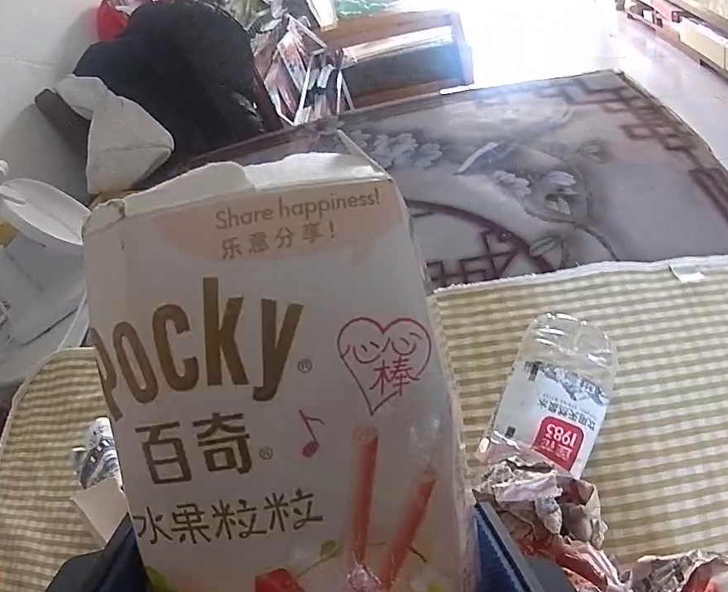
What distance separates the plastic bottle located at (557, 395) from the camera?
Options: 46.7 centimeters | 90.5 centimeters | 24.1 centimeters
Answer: 24.1 centimeters
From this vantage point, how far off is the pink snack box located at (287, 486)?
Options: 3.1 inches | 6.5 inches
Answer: 3.1 inches
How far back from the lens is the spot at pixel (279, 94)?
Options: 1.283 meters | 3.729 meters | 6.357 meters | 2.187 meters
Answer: 1.283 meters
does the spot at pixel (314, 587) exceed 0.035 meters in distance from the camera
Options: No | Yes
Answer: Yes
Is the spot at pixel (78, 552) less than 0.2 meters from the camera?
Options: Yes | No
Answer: No
